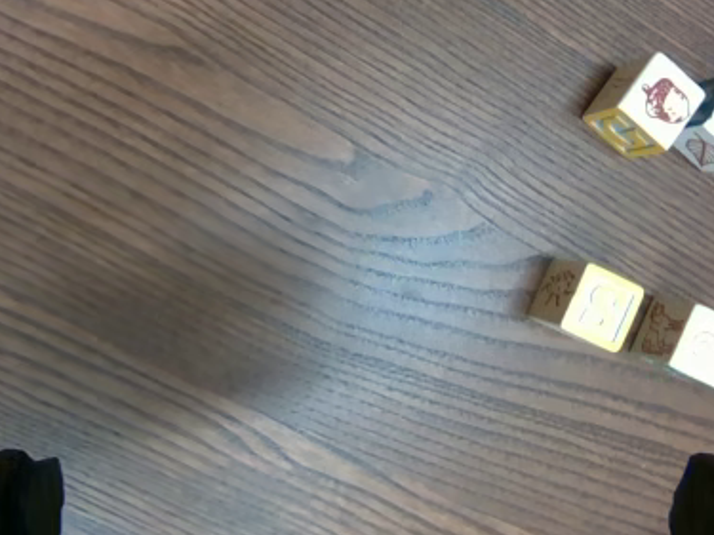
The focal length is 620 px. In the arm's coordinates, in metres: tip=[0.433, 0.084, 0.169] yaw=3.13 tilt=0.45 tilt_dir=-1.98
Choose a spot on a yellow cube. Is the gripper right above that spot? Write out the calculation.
Yellow cube: at (589, 299)
Spot straight below the gripper: (266, 330)
Offset right in the image: about 0.133 m
Offset up in the image: about 0.017 m
Image right, in the arm's axes = (cos(yaw), sin(yaw)) = (cos(3.13), sin(3.13)) = (-1.000, 0.012)
Image up, in the arm's axes = (-sin(yaw), cos(yaw)) = (-0.012, -1.000)
Move = offset right * image right + offset up * image up = 0.133 * (-1.000, 0.012) + 0.017 * (-0.012, -1.000) = (-0.133, -0.015) m
Target = tip + move = (0.433, 0.084) + (-0.133, -0.015) = (0.300, 0.069) m
Length of the move = sqrt((-0.133)^2 + (-0.015)^2) = 0.134 m
Lined up (within 0.02 m)? 0.134 >= 0.02, so no
